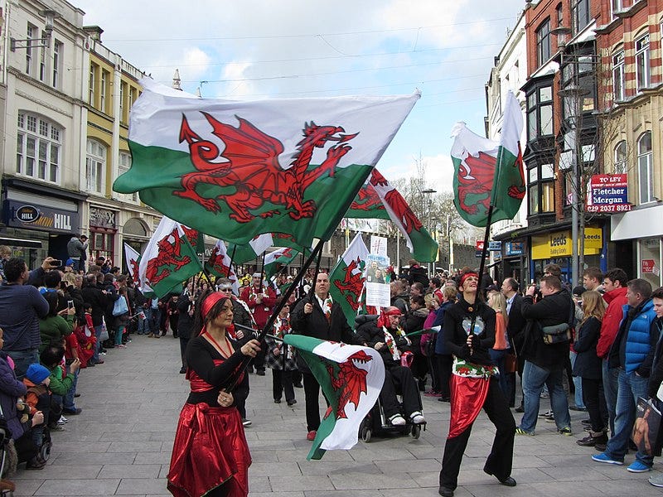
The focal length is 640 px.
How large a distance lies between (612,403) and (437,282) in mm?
8596

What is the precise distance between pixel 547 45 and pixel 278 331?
1002 inches

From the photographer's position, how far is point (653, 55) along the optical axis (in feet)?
68.0

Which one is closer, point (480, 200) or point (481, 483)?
point (481, 483)

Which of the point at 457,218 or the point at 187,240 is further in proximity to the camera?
the point at 457,218

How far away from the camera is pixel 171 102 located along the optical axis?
15.4 ft

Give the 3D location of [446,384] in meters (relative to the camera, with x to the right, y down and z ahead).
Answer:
(1.79, 2.12, 10.03)

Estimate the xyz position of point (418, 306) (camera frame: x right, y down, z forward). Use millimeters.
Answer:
(1521, 1026, 11312)

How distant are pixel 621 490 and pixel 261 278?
758cm

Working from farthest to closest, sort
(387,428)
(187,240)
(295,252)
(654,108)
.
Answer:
1. (654,108)
2. (295,252)
3. (187,240)
4. (387,428)

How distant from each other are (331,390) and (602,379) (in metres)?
3.92

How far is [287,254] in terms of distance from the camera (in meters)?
17.4

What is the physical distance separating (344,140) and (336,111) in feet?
0.74

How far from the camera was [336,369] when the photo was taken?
16.6 ft

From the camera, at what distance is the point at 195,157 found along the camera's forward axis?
180 inches

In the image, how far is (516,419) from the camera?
886 centimetres

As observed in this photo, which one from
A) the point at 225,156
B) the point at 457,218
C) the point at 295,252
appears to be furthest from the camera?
the point at 457,218

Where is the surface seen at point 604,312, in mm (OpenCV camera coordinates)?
(3200, 753, 7547)

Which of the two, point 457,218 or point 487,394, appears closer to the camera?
point 487,394

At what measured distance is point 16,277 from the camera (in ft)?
22.9

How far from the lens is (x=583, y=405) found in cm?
938

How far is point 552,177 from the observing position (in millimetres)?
30203

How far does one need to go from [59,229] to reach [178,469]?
2708 centimetres
